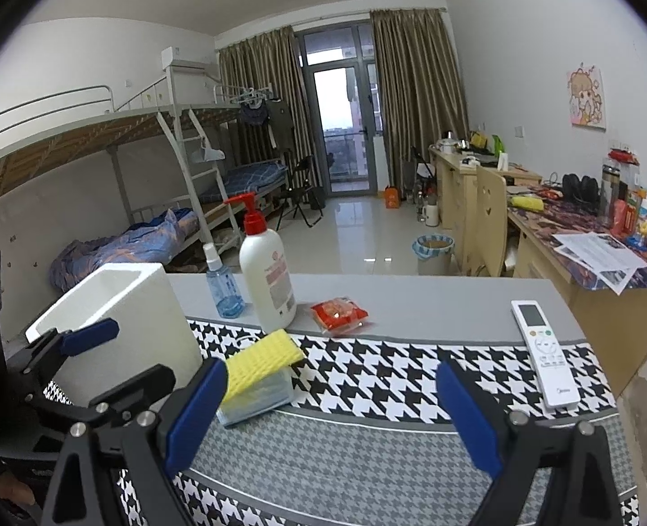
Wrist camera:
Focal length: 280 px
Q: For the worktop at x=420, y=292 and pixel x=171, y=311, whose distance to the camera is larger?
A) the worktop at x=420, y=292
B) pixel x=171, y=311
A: A)
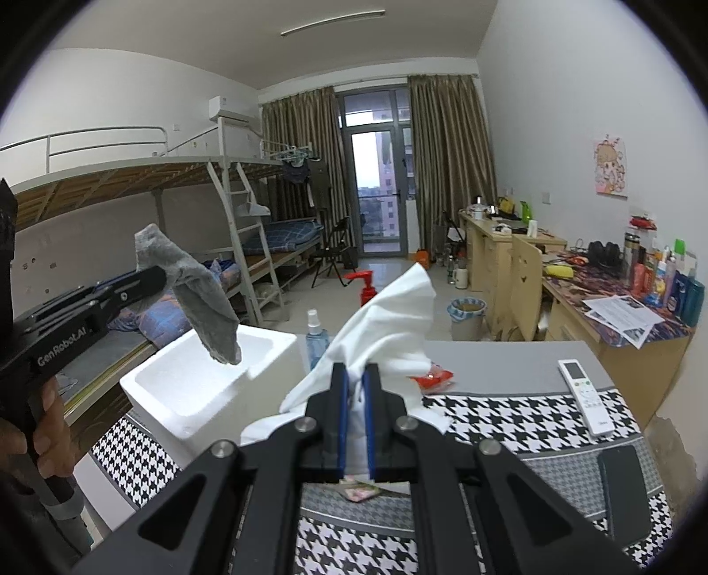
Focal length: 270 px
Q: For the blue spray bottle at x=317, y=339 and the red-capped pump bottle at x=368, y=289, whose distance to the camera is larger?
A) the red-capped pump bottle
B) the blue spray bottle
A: B)
